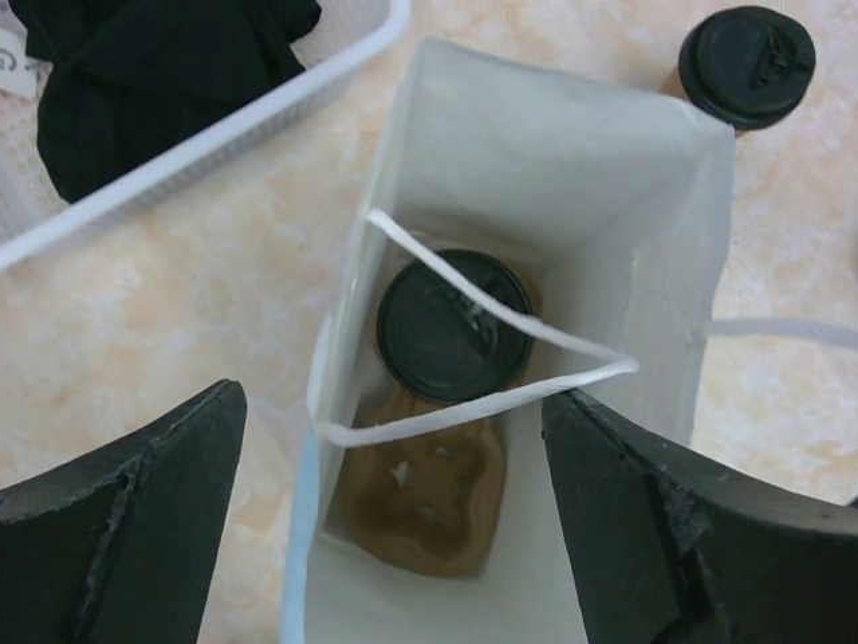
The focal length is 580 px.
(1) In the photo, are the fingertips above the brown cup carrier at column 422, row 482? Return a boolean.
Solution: True.
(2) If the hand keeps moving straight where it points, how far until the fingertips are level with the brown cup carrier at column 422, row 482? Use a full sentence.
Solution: The brown cup carrier at column 422, row 482 lies ahead of the gripper tips, along the gripper axis, by 10.1 centimetres.
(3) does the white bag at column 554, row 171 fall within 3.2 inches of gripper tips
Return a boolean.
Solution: False
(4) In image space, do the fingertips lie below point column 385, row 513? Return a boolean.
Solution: False.
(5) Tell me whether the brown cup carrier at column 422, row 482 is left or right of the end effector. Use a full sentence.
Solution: With respect to the fingers, the brown cup carrier at column 422, row 482 is located on the right.
